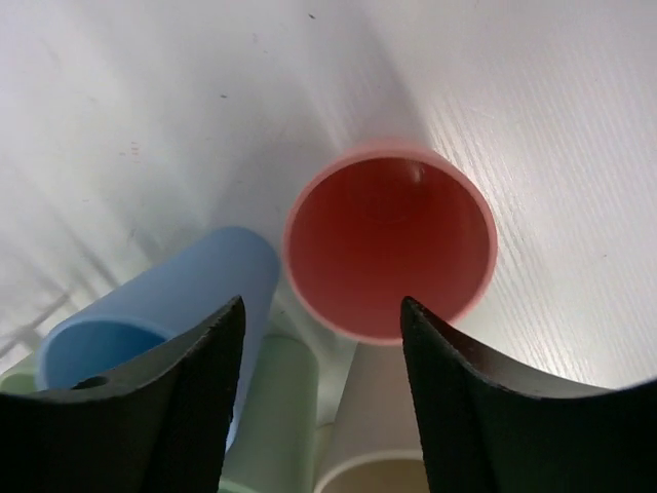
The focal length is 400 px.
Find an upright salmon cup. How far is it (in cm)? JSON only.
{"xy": [389, 241], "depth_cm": 23.0}
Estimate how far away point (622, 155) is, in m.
0.219
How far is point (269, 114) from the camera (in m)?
0.237
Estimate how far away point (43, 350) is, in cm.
15.9
